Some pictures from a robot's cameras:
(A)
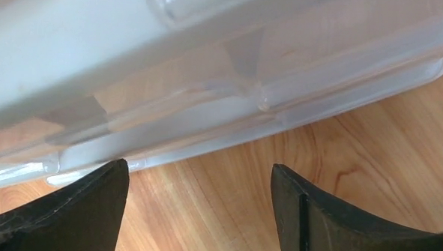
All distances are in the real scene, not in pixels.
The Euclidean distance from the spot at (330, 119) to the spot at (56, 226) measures 0.131 m.
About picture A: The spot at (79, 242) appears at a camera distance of 0.095 m.
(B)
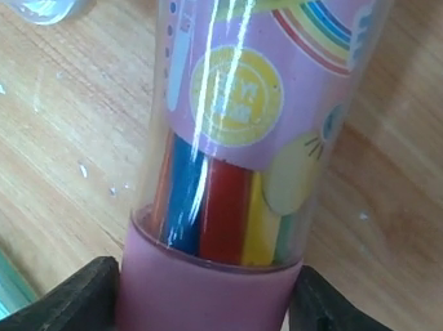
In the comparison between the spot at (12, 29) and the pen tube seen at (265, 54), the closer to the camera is the pen tube seen at (265, 54).
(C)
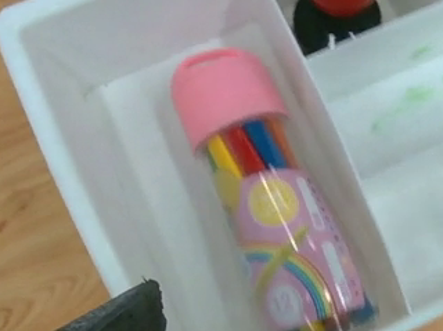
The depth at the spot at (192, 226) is 0.271 m.
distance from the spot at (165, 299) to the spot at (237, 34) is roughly 0.121 m
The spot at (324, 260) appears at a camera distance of 0.217 m.
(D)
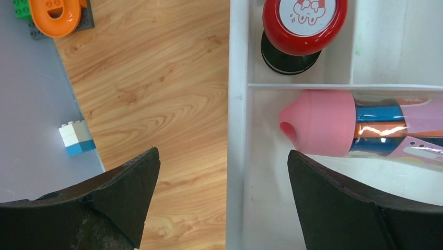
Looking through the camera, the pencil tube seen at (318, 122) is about 0.129 m away.
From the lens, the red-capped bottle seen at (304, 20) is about 0.092 m away.
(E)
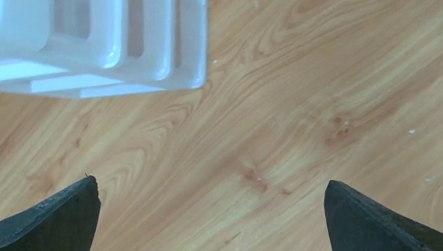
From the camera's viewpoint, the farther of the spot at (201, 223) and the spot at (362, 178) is the spot at (201, 223).
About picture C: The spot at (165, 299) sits 0.249 m from the camera.
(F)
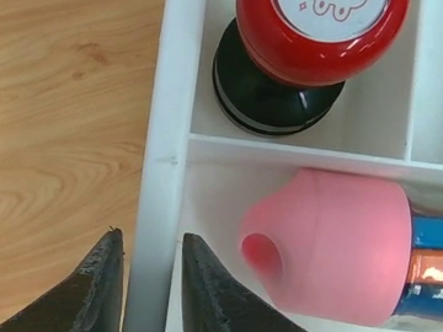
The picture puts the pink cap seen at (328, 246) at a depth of 0.139 m.
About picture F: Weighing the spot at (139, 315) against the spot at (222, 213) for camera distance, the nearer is the spot at (139, 315).
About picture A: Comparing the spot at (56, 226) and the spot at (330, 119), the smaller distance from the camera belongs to the spot at (56, 226).
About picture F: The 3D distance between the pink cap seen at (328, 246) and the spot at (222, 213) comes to 0.046 m.
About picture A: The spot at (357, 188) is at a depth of 0.157 m.
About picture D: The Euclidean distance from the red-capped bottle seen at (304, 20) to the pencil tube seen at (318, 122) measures 0.059 m.
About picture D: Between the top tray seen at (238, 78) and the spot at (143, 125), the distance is 0.338 m.
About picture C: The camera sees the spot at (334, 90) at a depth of 0.265 m.
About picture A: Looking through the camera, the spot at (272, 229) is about 0.167 m away.
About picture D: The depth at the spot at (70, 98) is 0.457 m.
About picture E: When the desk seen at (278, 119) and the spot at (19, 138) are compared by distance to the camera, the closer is the desk seen at (278, 119).
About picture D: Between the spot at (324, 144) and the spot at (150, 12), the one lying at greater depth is the spot at (150, 12).
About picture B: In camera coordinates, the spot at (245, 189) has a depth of 0.109 m.
